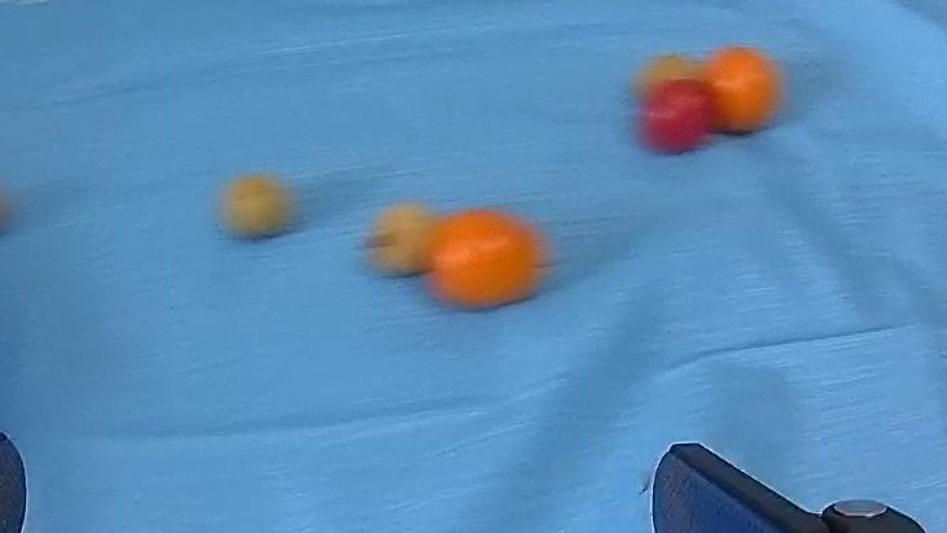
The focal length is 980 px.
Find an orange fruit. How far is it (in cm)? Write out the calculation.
Location: (483, 253)
Edge pixels: (429, 259), (544, 259)
Size in pixels = 544 − 429 = 115 px
True size ≈ 4.0 cm
Distance = focal length × true size ÷ size in pixels = 980 × 4.0 ÷ 115 = 34.1 cm
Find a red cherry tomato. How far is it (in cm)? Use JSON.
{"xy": [678, 113], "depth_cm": 39.1}
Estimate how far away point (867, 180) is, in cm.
36.4
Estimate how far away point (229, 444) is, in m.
0.309
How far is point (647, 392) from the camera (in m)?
0.302
